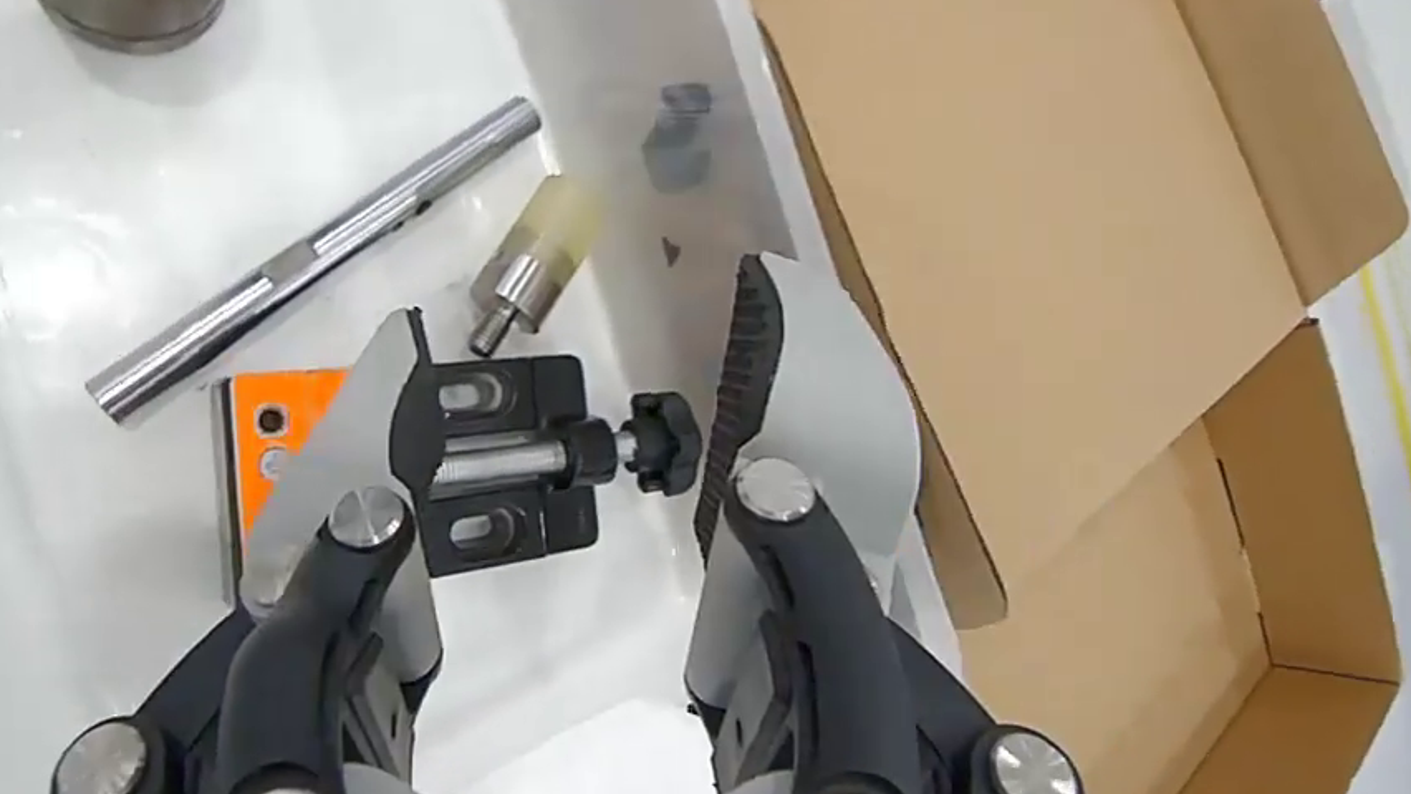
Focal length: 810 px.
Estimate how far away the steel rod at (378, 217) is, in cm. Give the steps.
Actual span ≈ 14.7 cm
Opposite edges: (99, 405), (537, 111)
Span in the image = √((537 - 99)² + (405 - 111)²) = 528 px
Depth = focal length · actual span / span in the image = 810 · 14.7 / 528 = 22.6 cm
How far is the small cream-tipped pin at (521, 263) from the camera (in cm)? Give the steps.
Actual span ≈ 2.4 cm
Opposite edges: (497, 247), (564, 291)
Span in the image = √((564 - 497)² + (291 - 247)²) = 80 px
Depth = focal length · actual span / span in the image = 810 · 2.4 / 80 = 24.3 cm
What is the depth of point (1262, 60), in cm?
35.8
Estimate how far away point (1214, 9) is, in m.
0.363
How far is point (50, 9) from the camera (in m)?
0.209
